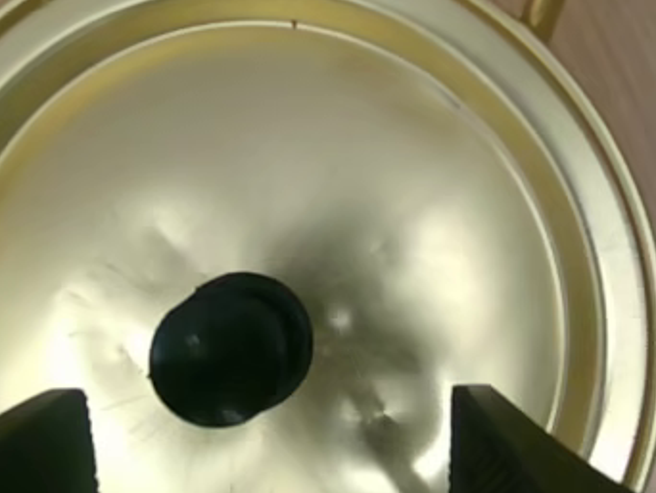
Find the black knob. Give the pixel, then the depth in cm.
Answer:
(231,348), 12.4 cm

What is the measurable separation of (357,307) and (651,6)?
135mm

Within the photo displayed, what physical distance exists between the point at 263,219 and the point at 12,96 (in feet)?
0.19

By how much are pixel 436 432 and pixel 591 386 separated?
32 millimetres

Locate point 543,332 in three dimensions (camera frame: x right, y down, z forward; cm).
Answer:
(4.3, 1.7, 14.9)

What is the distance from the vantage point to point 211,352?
0.12 metres

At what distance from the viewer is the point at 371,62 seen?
0.497ft

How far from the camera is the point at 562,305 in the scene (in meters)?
0.15

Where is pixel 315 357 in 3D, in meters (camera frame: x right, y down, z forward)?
(-0.002, 0.022, 0.149)

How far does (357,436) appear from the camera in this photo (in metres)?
0.15

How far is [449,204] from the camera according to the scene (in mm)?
150

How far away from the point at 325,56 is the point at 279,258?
0.04 m

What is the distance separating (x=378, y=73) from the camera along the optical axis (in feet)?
0.50

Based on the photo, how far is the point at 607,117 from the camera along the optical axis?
0.697 ft

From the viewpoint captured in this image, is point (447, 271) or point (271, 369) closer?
point (271, 369)

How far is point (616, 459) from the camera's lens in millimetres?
143

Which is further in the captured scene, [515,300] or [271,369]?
[515,300]

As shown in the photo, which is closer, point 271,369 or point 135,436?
point 271,369
